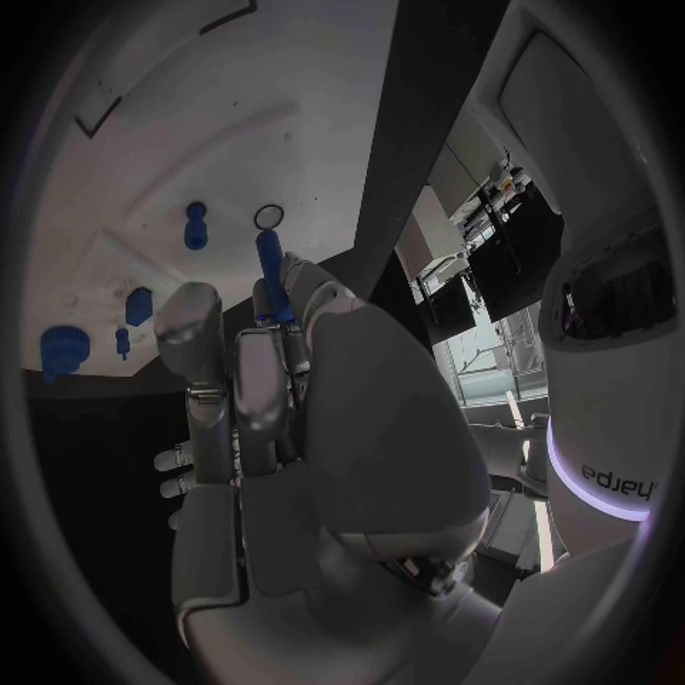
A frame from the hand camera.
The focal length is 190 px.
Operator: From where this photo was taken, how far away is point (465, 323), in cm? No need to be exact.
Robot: 132 centimeters
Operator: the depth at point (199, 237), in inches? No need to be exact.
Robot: 3 inches
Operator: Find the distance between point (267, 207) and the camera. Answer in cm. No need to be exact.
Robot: 12 centimeters
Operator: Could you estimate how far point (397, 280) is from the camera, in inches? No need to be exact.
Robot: 58 inches
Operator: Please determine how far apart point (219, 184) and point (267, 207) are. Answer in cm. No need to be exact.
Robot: 4 centimeters
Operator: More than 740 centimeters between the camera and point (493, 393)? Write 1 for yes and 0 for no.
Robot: 0
